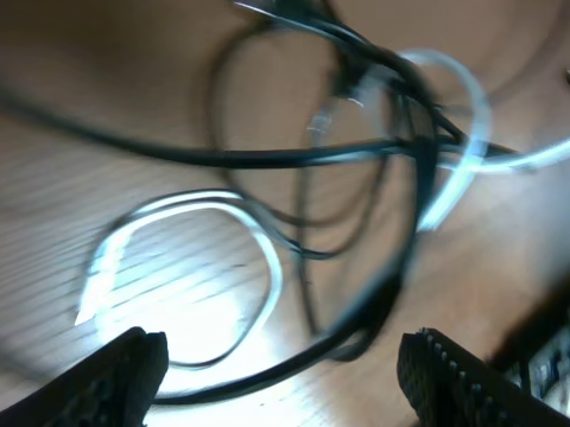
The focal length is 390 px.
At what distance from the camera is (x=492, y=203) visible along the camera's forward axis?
0.327m

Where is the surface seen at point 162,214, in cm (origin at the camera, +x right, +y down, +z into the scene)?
(-6.1, 0.0, 19.0)

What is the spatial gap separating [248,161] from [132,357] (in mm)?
138

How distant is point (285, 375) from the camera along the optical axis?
0.810ft

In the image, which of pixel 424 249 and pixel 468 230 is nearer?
pixel 424 249

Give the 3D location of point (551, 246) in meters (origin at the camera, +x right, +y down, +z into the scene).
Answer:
(0.272, 0.033, 0.391)

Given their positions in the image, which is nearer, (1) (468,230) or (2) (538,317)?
(1) (468,230)

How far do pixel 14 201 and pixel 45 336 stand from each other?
6.3cm

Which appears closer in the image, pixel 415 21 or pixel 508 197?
pixel 415 21

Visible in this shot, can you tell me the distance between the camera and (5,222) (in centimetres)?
15.8

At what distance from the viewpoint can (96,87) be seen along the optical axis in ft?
0.545

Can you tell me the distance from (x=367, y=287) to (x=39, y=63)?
8.87 inches

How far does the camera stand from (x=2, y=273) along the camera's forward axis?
161 mm

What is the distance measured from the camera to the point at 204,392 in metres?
0.220

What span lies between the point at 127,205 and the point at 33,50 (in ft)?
0.240

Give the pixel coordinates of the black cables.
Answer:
[259, 152]

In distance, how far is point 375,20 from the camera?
9.18 inches

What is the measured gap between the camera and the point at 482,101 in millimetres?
298
